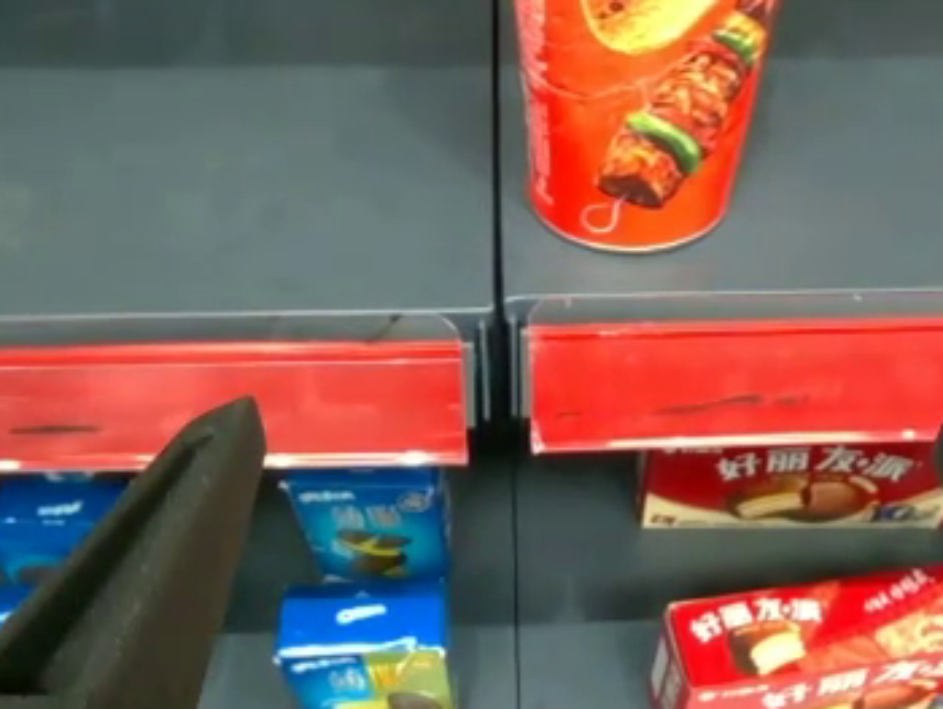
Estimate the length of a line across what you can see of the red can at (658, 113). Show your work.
Actual size ≈ 6.7 cm
Edge pixels: (529, 113), (750, 113)
Apparent size = 750 - 529 = 221 px
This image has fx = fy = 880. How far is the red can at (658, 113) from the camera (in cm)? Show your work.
Depth = focal length × actual size / apparent size = 880 × 6.7 / 221 = 26.7 cm
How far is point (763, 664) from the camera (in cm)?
53.0
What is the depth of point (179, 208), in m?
0.294
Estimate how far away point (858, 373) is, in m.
0.286
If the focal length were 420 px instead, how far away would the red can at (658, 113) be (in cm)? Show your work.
Depth = focal length × actual size / apparent size = 420 × 6.7 / 221 = 12.7 cm
